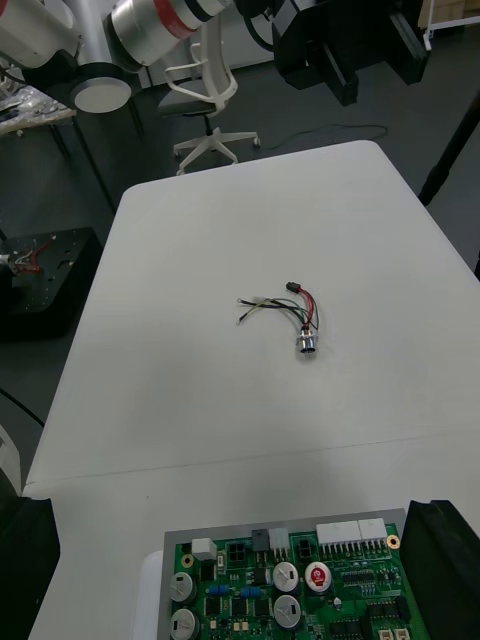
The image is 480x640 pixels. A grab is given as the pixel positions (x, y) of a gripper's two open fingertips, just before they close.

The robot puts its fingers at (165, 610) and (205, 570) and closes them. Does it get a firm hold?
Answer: No

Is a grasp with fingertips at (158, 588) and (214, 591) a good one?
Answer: Yes

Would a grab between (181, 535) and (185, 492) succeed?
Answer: No

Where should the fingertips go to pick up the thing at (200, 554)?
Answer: [[206, 527], [206, 575]]

